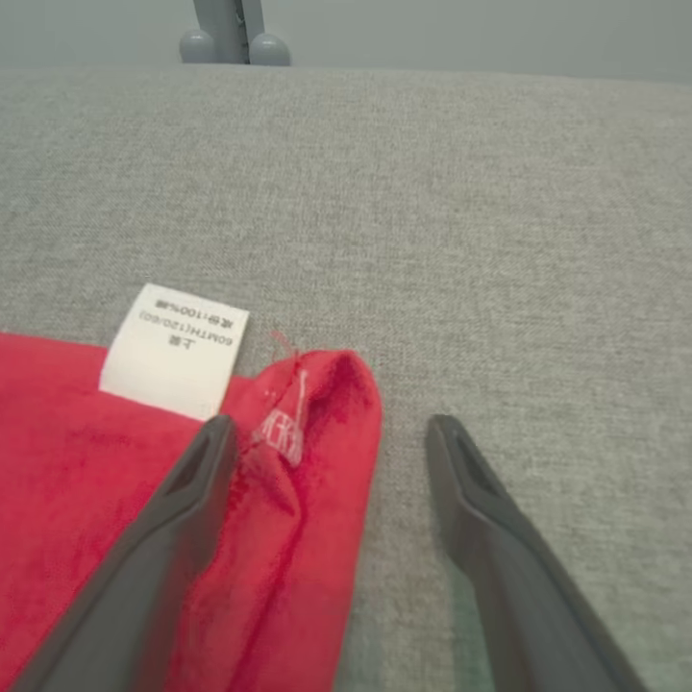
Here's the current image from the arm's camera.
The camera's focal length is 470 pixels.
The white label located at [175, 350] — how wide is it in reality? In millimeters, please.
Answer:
Approx. 27mm
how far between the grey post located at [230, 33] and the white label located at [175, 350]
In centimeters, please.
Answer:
Approx. 51.4cm
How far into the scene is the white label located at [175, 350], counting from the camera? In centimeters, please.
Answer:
Approx. 10.6cm
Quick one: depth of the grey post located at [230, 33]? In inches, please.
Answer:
Approx. 18.7in
